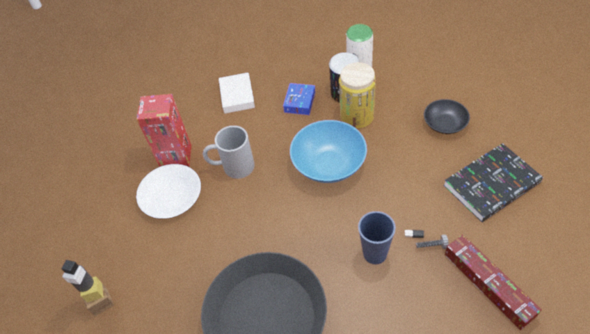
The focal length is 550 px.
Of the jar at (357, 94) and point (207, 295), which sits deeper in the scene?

the jar at (357, 94)

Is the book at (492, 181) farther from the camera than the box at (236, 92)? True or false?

false

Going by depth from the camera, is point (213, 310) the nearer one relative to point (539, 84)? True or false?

true

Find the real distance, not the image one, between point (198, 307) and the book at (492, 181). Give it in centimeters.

68 cm

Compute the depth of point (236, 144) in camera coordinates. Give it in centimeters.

128 cm

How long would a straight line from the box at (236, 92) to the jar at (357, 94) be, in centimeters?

34 cm

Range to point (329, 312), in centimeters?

106 cm

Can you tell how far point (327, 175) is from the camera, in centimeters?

125 cm

